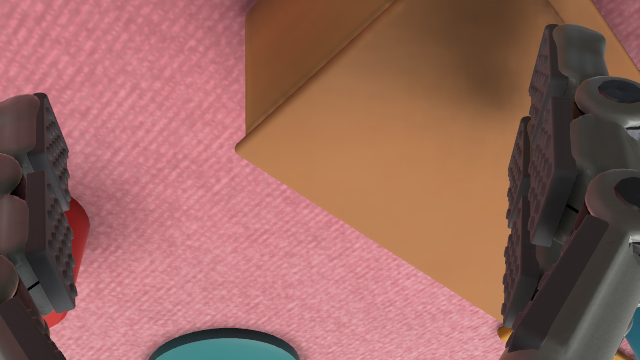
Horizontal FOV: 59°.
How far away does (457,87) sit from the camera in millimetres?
160

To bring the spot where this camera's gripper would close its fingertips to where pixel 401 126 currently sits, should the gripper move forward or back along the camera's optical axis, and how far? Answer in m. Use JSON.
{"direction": "forward", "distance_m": 0.023}

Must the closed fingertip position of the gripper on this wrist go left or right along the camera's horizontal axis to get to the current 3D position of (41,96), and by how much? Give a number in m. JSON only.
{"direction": "left", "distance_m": 0.061}

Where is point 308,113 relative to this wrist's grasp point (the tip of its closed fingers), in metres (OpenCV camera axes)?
(0.004, -0.002, 0.017)

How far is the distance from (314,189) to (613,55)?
0.310ft

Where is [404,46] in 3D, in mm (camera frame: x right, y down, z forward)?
(22, -35, 149)

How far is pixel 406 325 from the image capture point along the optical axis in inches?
15.94

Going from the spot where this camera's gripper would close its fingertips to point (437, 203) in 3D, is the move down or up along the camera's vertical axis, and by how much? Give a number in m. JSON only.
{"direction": "down", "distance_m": 0.025}

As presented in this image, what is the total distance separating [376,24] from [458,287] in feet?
0.414

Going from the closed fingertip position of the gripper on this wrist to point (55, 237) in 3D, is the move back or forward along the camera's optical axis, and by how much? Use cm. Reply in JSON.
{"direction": "back", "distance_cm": 3.9}

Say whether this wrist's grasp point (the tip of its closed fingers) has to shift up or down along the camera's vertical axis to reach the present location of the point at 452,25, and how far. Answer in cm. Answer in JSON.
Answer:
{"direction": "up", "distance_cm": 2.3}

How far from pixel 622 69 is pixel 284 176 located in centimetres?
10.2

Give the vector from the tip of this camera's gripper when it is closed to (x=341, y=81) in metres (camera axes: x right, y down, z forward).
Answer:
(0.013, -0.010, 0.010)

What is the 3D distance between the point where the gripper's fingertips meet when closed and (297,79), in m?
0.020

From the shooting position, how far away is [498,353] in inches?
17.61

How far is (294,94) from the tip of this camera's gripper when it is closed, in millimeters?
15

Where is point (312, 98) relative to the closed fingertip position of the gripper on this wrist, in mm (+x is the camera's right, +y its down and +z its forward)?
(5, -6, 13)

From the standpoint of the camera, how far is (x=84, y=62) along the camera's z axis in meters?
0.237

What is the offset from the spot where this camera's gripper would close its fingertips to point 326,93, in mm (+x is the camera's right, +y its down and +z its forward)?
(9, -7, 13)

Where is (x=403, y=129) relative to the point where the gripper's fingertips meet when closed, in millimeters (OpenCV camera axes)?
(32, 2, 24)
